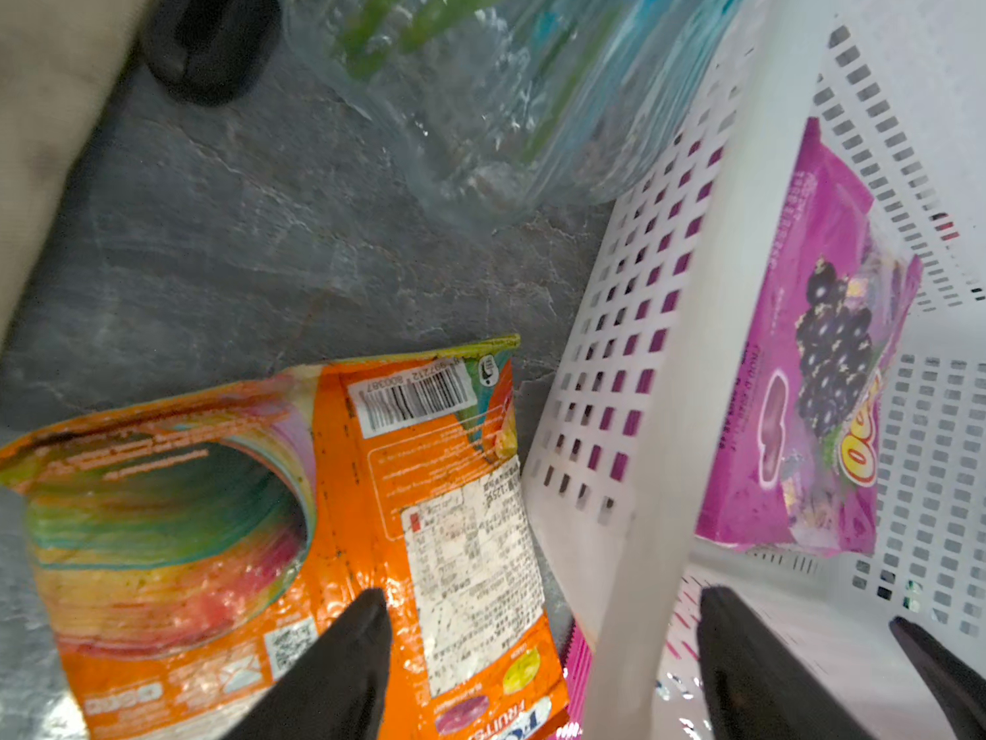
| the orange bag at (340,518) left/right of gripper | left |
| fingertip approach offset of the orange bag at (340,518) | 2.7cm |
